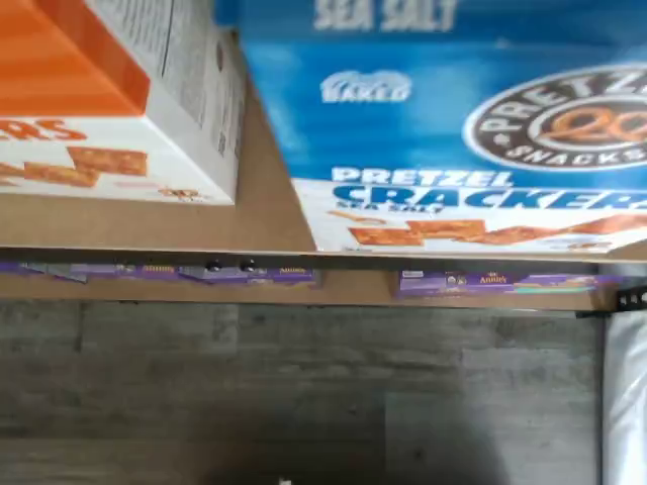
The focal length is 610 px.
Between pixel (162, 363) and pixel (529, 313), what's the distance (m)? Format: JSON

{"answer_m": 0.605}

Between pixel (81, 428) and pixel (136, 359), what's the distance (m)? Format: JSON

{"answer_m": 0.142}

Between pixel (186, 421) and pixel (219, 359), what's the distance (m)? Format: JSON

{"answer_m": 0.113}

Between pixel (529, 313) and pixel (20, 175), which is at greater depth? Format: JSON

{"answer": "pixel (529, 313)"}

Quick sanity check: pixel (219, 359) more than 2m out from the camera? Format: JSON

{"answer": false}

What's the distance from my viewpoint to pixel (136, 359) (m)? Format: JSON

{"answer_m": 1.017}

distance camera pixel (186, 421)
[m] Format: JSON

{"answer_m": 0.999}

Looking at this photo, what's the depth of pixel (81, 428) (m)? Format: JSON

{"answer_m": 1.007}

